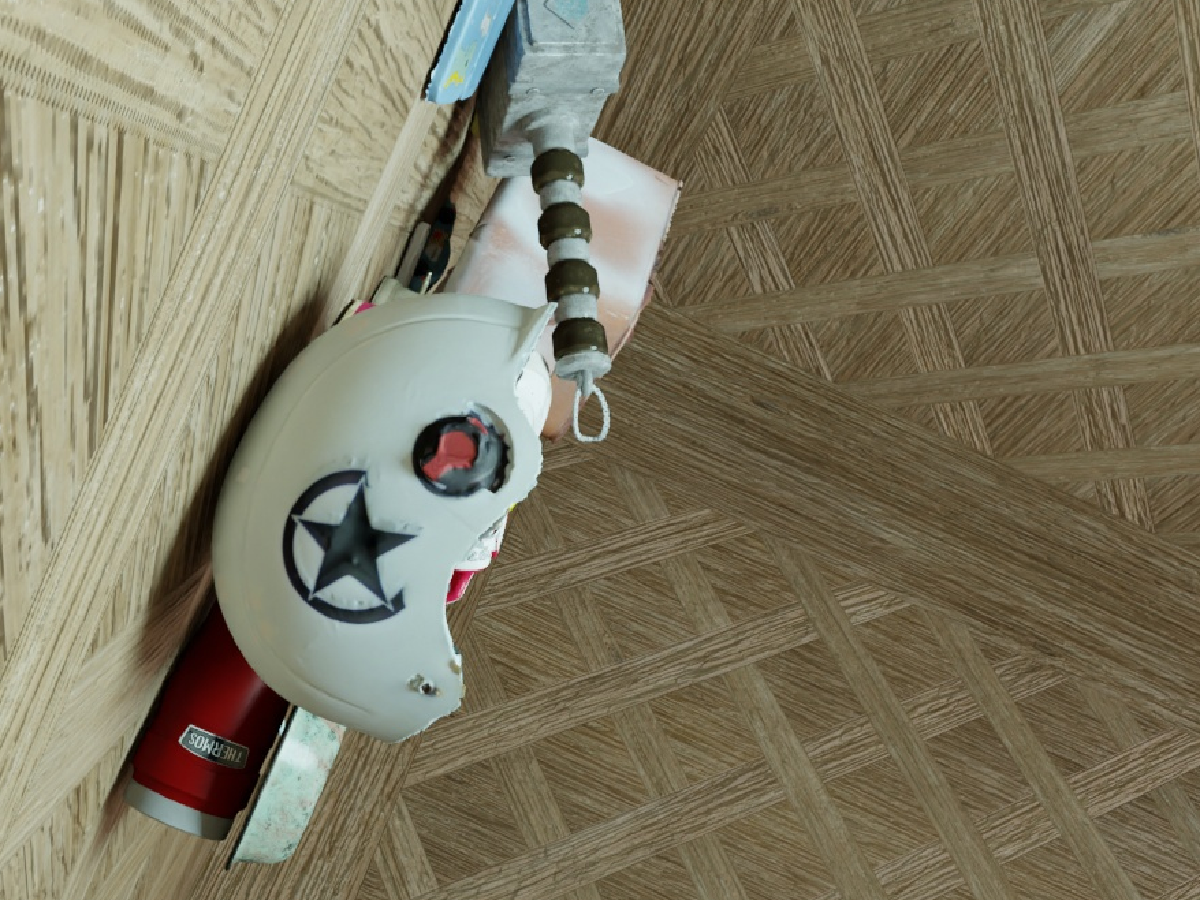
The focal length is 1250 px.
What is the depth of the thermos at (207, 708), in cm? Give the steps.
Edges: (220, 611), (129, 805)
Real size across the view ≈ 15.1 cm
Apparent size = √((220 - 129)² + (805 - 611)²) = 214 px
Depth = focal length · real size / apparent size = 1250 · 15.1 / 214 = 88.2 cm
